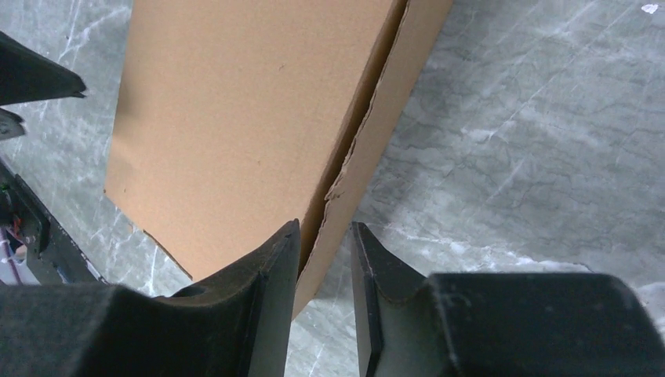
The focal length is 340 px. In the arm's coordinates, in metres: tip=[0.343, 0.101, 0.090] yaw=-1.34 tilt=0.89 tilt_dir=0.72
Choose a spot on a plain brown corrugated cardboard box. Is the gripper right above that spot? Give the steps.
Plain brown corrugated cardboard box: at (267, 84)
Spot straight below the gripper: (392, 203)
Offset right in the picture ≈ -0.046 m
Offset up in the picture ≈ 0.068 m
Picture right, in the arm's axes = (cos(yaw), sin(yaw)) = (cos(-1.34), sin(-1.34)) = (0.229, -0.973)
Picture up, in the arm's axes = (-sin(yaw), cos(yaw)) = (0.973, 0.229)
Move = offset right · picture right + offset up · picture up = -0.046 · (0.229, -0.973) + 0.068 · (0.973, 0.229) = (0.056, 0.060) m
Target = tip + move = (0.343, 0.101) + (0.056, 0.060) = (0.399, 0.161) m
Distance to move = √(0.056² + 0.060²) = 0.082 m
Lined up (within 0.02 m)? 0.082 ≥ 0.02, so no
